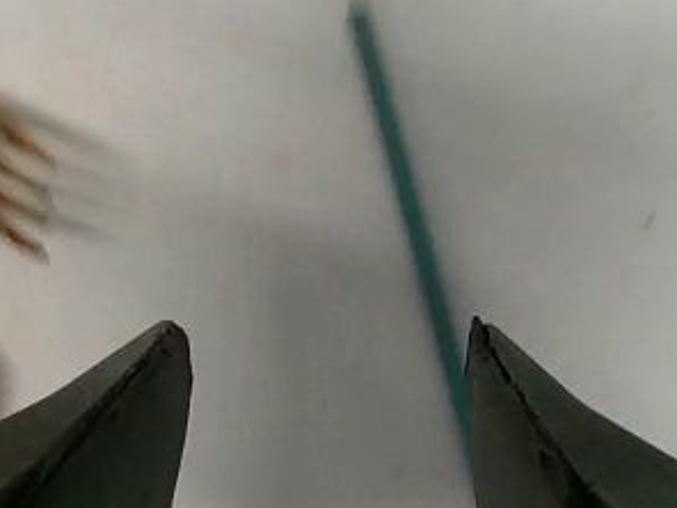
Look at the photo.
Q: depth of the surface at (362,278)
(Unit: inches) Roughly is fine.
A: About 8 inches from the camera.
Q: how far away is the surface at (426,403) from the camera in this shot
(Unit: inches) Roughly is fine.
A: Depth: 8 inches.
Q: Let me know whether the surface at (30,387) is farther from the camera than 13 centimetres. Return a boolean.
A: True
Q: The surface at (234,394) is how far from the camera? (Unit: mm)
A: 213 millimetres, roughly.
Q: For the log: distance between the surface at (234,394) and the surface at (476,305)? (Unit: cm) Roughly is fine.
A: ~6 centimetres
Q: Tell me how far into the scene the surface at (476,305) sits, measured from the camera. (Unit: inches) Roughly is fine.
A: Estimated at 8 inches.
